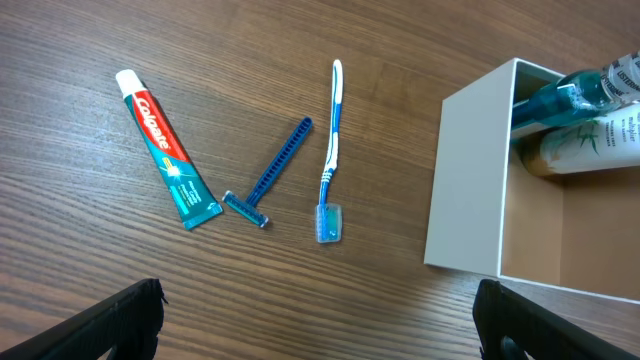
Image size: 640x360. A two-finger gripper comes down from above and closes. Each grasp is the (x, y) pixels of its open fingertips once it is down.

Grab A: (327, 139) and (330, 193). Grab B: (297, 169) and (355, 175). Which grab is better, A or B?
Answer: B

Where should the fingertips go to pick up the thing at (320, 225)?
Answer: [[316, 146], [345, 149]]

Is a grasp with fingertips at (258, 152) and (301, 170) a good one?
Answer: Yes

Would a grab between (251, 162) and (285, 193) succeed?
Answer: Yes

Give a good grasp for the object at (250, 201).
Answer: [[257, 164], [285, 183]]

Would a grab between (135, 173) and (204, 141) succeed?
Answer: Yes

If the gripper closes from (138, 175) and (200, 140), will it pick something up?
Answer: Yes

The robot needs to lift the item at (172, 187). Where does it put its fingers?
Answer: [[139, 160], [191, 136]]

